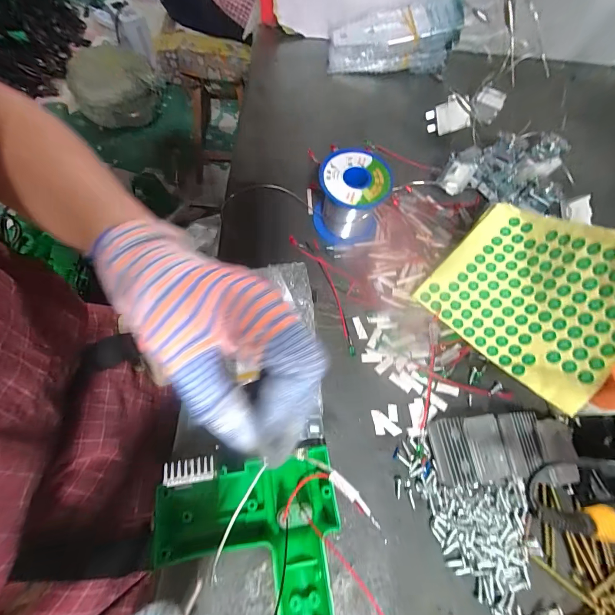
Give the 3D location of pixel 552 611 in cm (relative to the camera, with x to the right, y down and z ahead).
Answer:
(17.0, 21.1, 22.6)

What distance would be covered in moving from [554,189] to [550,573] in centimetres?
34.7

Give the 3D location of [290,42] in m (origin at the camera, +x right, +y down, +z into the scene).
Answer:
(-0.024, -0.384, 0.471)

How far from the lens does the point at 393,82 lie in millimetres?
445

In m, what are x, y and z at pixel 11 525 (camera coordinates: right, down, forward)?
(-0.172, 0.127, 0.189)

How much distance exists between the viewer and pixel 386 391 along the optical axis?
275mm

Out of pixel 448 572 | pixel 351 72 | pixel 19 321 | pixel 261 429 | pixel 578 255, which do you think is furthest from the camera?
pixel 351 72

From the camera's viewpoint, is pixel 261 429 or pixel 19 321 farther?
pixel 19 321

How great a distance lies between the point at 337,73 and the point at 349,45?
0.032 m

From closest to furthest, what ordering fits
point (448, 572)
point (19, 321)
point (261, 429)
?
point (261, 429), point (19, 321), point (448, 572)

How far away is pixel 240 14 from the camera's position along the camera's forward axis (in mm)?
792

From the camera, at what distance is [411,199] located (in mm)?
354

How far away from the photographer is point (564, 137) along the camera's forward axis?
0.376m

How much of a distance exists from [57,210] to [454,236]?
0.340m

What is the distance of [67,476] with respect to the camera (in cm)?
26.6

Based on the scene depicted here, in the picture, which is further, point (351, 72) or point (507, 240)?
point (351, 72)

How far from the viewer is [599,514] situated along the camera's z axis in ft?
0.577

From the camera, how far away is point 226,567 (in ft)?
0.733

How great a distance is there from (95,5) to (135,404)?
2739 mm

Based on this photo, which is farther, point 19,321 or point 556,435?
point 556,435

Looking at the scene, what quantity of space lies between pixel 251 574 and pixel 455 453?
0.560 ft

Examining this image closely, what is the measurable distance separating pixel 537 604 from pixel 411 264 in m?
0.275

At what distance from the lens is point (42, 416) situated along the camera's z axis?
8.73 inches
